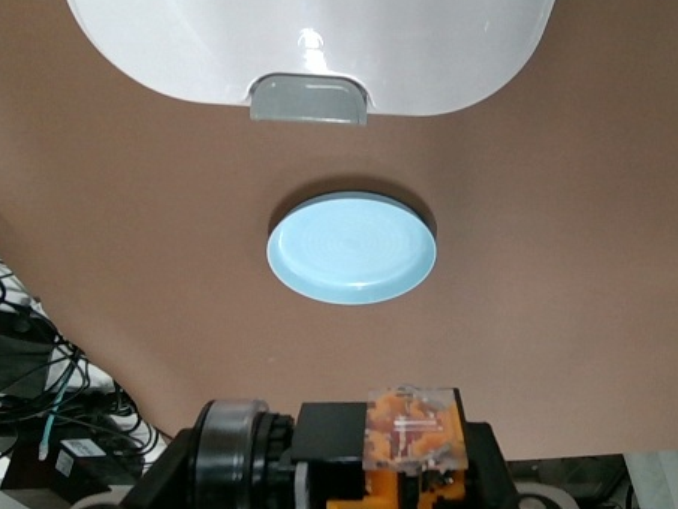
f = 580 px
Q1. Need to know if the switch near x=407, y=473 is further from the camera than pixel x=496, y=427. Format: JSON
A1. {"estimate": false}

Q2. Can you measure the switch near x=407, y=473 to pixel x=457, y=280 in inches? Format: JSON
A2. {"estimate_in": 23.9}

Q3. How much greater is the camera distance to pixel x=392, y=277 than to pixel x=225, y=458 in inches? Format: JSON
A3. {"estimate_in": 22.2}

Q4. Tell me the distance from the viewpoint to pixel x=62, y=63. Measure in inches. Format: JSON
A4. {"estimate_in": 19.1}

